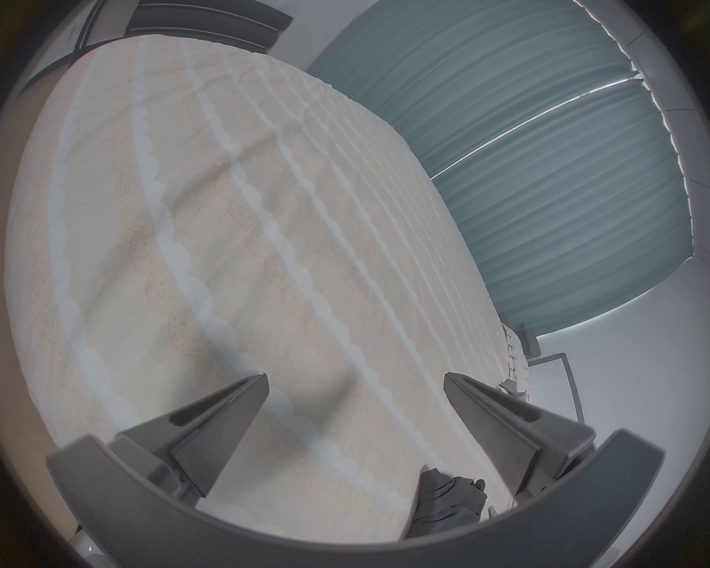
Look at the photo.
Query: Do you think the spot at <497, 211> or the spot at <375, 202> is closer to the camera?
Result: That's the spot at <375, 202>.
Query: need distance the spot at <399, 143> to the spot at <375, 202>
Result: It comes to 768mm.
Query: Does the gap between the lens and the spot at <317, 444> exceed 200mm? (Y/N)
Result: N
